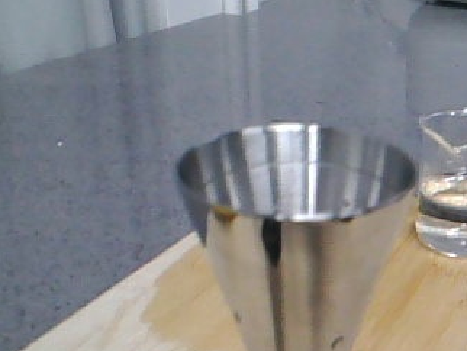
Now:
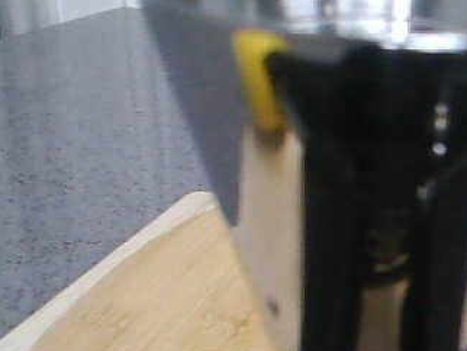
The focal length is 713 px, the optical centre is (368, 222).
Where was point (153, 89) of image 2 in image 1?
[246, 86]
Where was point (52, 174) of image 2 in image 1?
[163, 156]
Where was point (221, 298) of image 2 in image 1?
hidden
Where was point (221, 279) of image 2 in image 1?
hidden
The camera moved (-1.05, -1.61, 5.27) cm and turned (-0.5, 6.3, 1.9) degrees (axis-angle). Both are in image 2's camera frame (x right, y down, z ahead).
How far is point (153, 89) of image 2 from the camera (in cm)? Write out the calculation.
Same point in image 1: (246, 86)
Lens distortion: small
With the camera's turn undone = (246, 86) rotated by (0.5, -6.3, -1.9) degrees = (158, 81)
Disparity in y = 81 - 89 = -8 px, too small to triangulate
Estimated depth: about 57.9 cm
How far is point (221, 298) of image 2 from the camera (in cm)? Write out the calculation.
Same point in image 1: hidden, so can't triangulate
Estimated depth: about 28.4 cm
